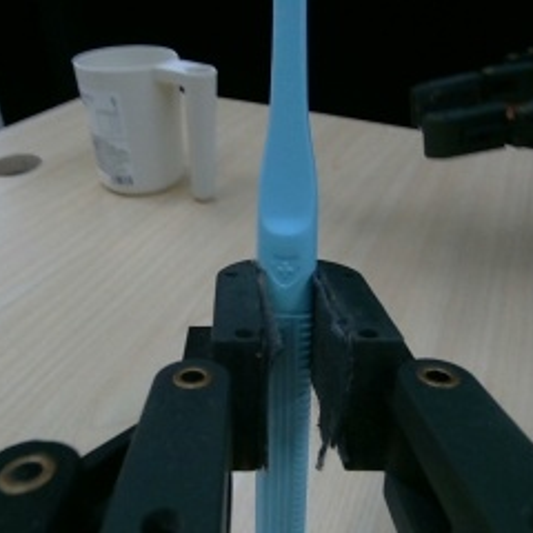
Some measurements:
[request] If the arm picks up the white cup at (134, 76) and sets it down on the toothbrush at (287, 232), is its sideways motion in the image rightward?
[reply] Yes.
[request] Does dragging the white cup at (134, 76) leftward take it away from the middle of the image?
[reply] Yes.
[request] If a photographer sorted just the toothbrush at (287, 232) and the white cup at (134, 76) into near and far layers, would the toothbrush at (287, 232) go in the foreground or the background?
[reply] The foreground.
